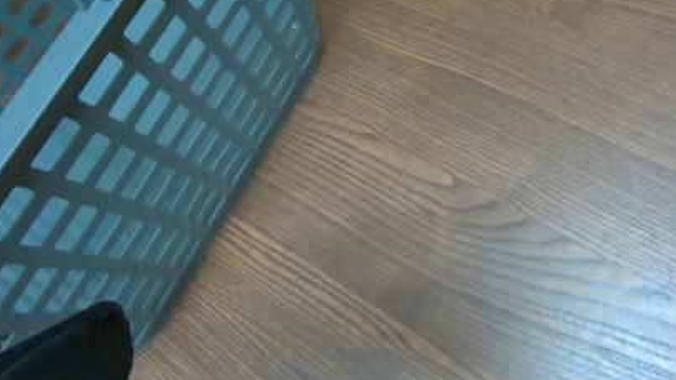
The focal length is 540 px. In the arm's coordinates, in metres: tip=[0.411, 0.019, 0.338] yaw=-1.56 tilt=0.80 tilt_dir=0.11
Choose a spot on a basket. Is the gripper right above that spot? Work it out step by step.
Basket: pixel (92, 22)
Spot straight below the gripper: (448, 335)
Error right in the picture: about -0.137 m
Error up in the picture: about 0.121 m
Picture right, in the arm's axes = (cos(yaw), sin(yaw)) = (cos(-1.56), sin(-1.56)) = (0.011, -1.000)
Picture up, in the arm's axes = (-sin(yaw), cos(yaw)) = (1.000, 0.011)
Move = error right * picture right + error up * picture up = -0.137 * (0.011, -1.000) + 0.121 * (1.000, 0.011) = (0.119, 0.138) m
Goal = tip + move = (0.411, 0.019) + (0.119, 0.138) = (0.530, 0.157) m
Length of the move = sqrt(0.119^2 + 0.138^2) = 0.182 m
Lined up (within 0.02 m)? 0.182 >= 0.02, so no
